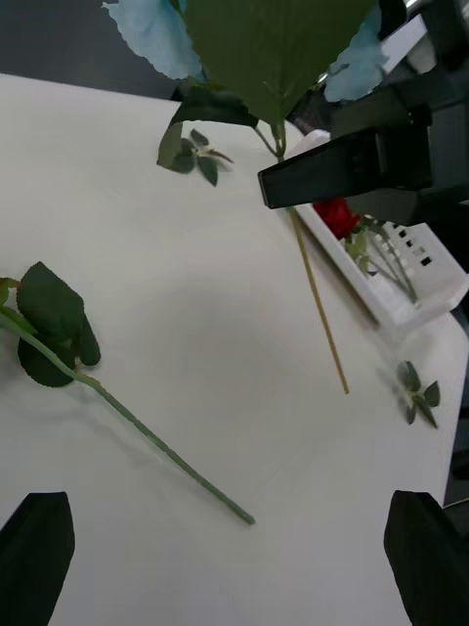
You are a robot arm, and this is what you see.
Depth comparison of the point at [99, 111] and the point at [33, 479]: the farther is the point at [99, 111].
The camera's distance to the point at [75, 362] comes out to thirty centimetres.
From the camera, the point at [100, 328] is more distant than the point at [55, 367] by five centimetres.
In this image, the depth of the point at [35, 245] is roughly thirty-three centimetres.
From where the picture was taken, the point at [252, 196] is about sixty-four centimetres away.
